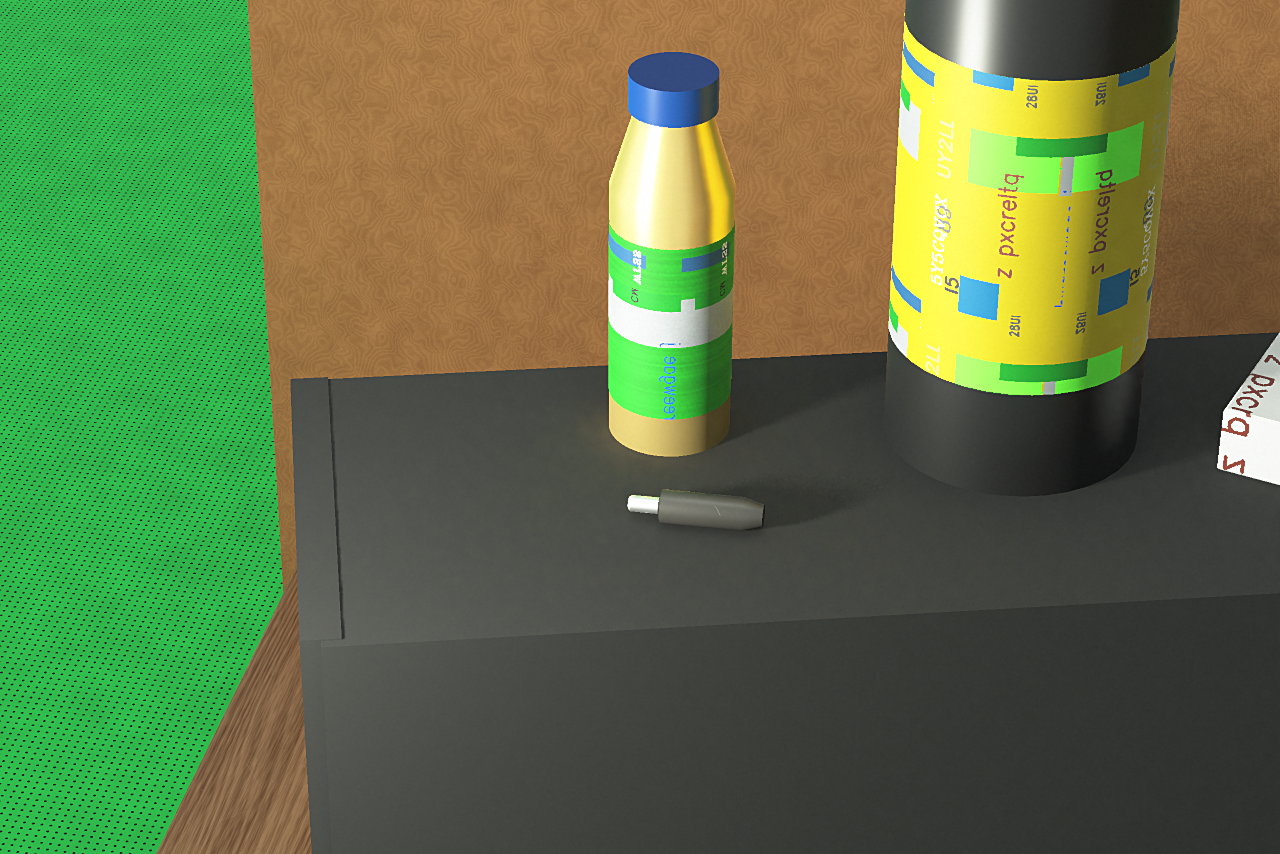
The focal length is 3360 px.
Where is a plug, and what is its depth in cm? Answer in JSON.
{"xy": [701, 509], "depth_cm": 110.9}
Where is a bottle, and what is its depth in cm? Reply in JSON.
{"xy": [671, 262], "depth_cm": 111.2}
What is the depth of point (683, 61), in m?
1.105
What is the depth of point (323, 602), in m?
1.076
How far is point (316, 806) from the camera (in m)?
1.093
